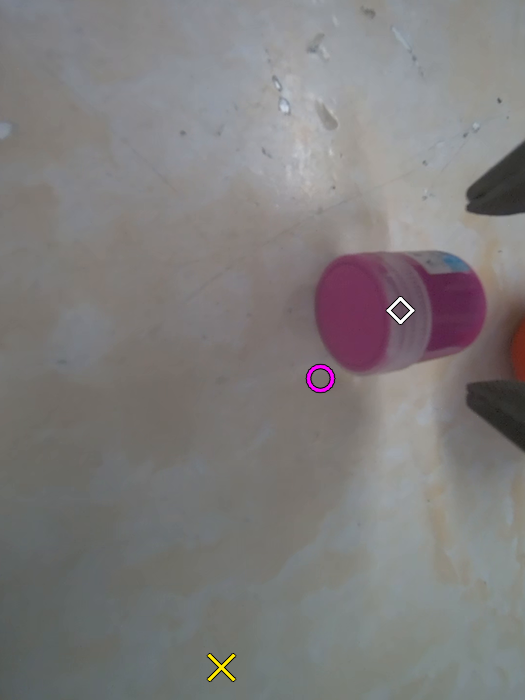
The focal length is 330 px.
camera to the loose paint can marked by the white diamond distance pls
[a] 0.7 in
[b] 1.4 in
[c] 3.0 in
[c] 3.0 in
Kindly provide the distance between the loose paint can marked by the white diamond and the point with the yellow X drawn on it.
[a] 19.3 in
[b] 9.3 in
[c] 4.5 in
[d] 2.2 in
[c] 4.5 in
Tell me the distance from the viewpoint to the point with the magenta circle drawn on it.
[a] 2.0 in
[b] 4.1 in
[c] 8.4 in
[b] 4.1 in
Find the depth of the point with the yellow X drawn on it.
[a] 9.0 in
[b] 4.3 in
[b] 4.3 in
